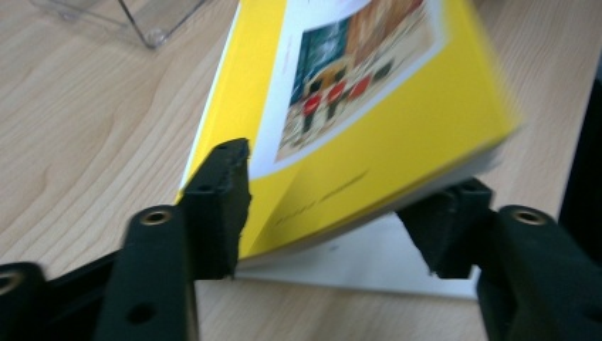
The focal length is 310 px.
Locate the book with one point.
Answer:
(355,142)

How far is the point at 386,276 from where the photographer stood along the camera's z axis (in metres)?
0.14

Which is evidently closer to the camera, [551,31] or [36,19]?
[551,31]

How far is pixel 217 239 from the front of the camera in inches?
3.17

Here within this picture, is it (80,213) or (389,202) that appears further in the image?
(80,213)

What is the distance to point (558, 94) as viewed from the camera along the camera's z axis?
19.0 cm

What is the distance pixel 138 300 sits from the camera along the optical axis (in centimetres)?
5.3

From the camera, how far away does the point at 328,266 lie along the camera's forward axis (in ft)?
0.48

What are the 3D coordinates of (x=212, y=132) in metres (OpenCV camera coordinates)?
(-0.055, -0.023, 0.190)

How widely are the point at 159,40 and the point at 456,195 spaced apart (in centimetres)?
24.8

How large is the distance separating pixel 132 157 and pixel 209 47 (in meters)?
0.10

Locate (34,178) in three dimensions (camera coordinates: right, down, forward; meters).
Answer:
(-0.161, 0.005, 0.184)

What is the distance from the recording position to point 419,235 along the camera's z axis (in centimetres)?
9.0

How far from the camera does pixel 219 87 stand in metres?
0.21

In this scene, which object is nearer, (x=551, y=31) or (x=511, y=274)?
(x=511, y=274)

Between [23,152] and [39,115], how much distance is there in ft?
0.10

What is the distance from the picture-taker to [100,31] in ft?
0.84

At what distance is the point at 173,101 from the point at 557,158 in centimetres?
23.4
